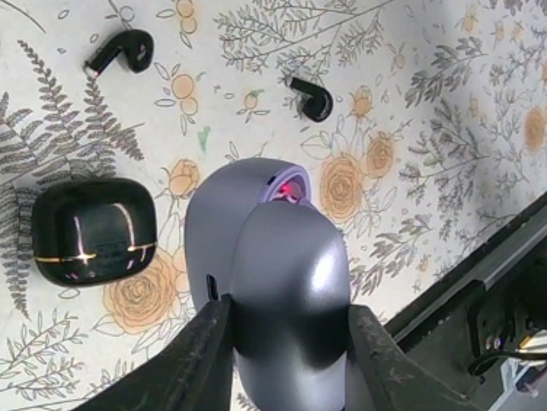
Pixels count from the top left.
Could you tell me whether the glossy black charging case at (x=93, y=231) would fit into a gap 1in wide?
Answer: no
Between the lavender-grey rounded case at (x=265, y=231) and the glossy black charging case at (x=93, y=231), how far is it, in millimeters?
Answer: 139mm
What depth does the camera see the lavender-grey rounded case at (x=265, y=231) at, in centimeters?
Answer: 13.6cm
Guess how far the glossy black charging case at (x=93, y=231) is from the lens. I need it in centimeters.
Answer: 25.4cm
